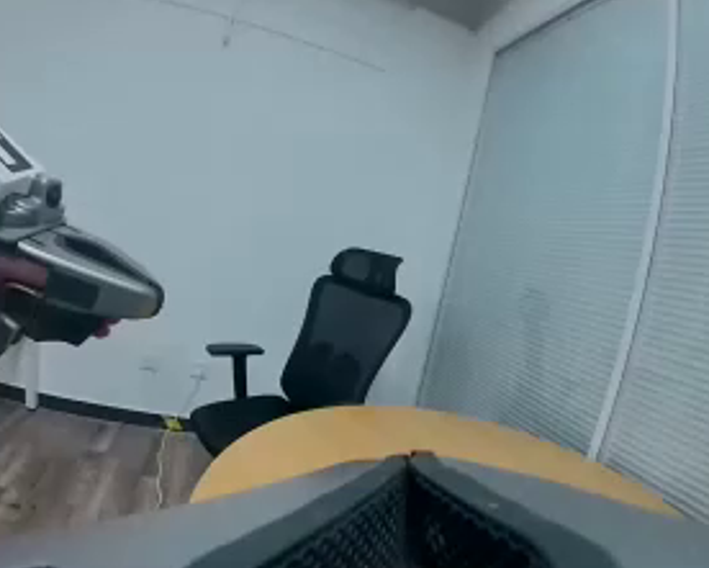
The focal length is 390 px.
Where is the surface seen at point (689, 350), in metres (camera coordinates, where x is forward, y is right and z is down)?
(0.708, 0.781, 0.171)

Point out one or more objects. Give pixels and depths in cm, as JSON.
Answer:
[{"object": "table", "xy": [368, 435], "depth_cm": 87.3}]

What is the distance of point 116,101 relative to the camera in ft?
5.274

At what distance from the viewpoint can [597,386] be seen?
0.959m

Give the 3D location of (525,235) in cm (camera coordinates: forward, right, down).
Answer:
(137.5, 64.9, -18.5)

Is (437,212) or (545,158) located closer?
(545,158)

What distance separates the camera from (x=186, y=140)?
170.3 cm

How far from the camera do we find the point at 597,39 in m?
1.099

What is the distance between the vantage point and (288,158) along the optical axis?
71.16 inches

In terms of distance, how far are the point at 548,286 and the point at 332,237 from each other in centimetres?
104.7

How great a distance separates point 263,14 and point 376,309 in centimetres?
155.5

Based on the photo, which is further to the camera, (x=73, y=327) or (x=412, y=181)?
(x=412, y=181)

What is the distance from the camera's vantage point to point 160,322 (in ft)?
5.849

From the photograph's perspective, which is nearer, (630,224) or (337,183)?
(630,224)

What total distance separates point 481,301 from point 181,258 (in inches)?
53.86

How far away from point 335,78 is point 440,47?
643 millimetres

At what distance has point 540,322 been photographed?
1222 millimetres

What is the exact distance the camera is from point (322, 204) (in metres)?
1.863
